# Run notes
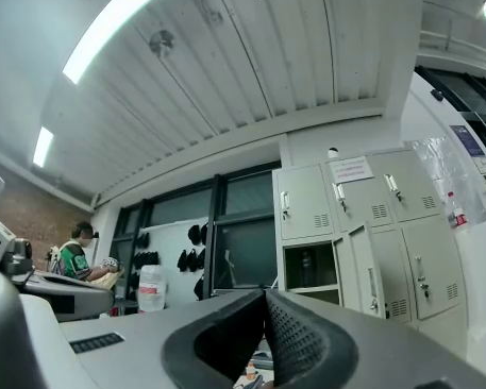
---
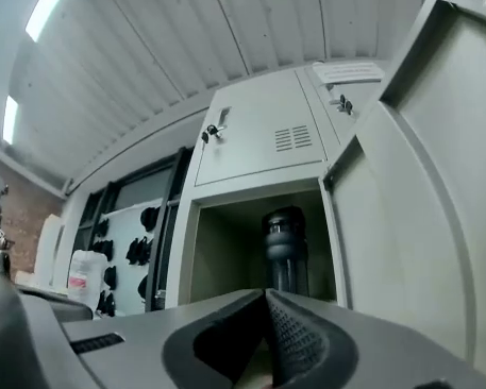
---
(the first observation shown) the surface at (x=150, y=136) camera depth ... 2.22 m
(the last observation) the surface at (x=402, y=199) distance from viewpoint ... 0.09 m
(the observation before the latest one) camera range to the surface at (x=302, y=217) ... 0.82 m
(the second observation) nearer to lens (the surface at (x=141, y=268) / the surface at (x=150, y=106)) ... The surface at (x=141, y=268)
